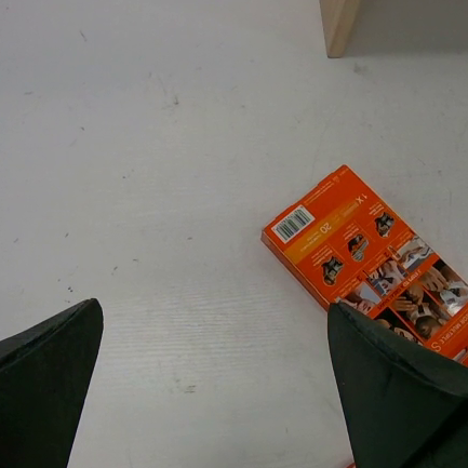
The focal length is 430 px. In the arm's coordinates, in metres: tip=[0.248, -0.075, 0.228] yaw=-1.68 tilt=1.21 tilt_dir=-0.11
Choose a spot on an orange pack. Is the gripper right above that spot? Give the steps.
Orange pack: pixel (338, 239)
Going straight down, the gripper lands at: (224, 362)
Offset right in the picture ≈ 0.095 m
Offset up in the picture ≈ 0.100 m
Picture right, in the arm's axes = (cos(yaw), sin(yaw)) = (cos(-1.68), sin(-1.68)) = (-0.109, -0.994)
Picture up, in the arm's axes = (-sin(yaw), cos(yaw)) = (0.994, -0.109)
Move = offset right × picture right + offset up × picture up = 0.095 × (-0.109, -0.994) + 0.100 × (0.994, -0.109) = (0.089, -0.105) m
Goal = tip + move = (0.248, -0.075) + (0.089, -0.105) = (0.337, -0.180) m
Distance to move = √(0.089² + (-0.105)²) = 0.138 m
Lined up (within 0.02 m)? 0.138 ≥ 0.02, so no
